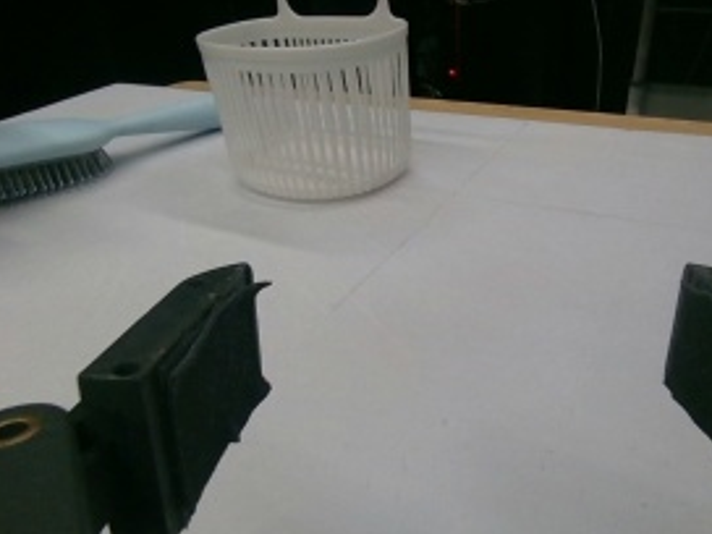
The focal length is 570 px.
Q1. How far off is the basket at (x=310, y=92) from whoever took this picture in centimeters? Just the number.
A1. 32.0

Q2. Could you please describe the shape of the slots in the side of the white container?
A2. Narrow, vertical and elongated

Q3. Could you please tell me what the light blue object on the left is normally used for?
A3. Brushing hair

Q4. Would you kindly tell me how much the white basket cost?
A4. I'm sorry, but I can't tell the basket's price from this photo.

